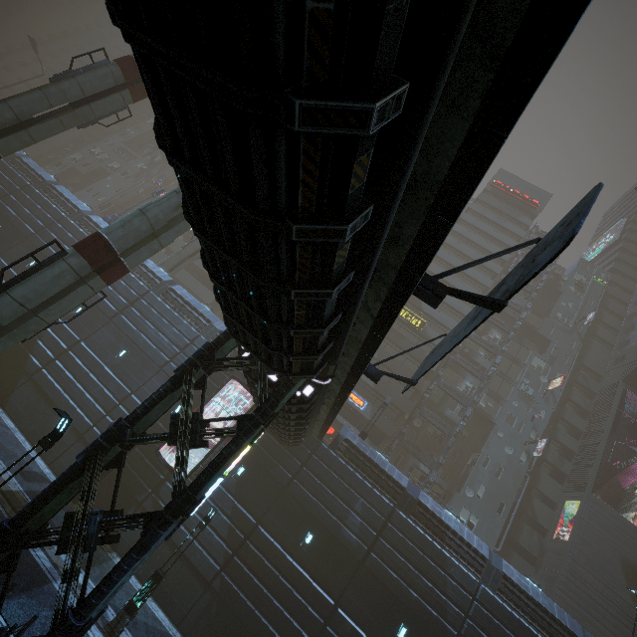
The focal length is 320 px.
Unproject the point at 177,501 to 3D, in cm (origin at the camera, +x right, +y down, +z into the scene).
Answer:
(-340, 441, 769)

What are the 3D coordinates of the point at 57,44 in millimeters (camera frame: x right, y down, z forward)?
(-57627, -60481, 70250)

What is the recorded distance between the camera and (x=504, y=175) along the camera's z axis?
53156 millimetres

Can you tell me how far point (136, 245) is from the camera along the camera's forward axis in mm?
13984

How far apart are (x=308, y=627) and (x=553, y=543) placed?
92.3ft

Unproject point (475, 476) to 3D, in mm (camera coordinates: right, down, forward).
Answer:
(16227, 16330, 32969)

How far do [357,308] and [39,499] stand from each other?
28.8 feet

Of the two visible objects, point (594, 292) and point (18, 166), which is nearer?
point (18, 166)

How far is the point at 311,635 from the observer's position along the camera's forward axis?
55.4 ft

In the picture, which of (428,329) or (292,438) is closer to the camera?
(292,438)

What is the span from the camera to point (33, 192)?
29984 mm

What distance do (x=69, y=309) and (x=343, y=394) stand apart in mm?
11634

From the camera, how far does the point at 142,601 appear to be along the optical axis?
1348cm

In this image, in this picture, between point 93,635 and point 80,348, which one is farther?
point 80,348

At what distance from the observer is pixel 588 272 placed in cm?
4822

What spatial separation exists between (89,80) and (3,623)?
79.4 ft

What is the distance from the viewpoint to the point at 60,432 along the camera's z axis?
30.4 feet

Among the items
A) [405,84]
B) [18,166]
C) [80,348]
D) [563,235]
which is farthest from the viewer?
[18,166]

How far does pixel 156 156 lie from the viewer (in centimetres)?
5519

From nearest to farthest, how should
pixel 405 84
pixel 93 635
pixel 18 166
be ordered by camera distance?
1. pixel 405 84
2. pixel 93 635
3. pixel 18 166

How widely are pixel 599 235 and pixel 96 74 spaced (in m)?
88.2

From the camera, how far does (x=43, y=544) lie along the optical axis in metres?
7.21

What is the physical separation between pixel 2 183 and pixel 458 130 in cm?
4262
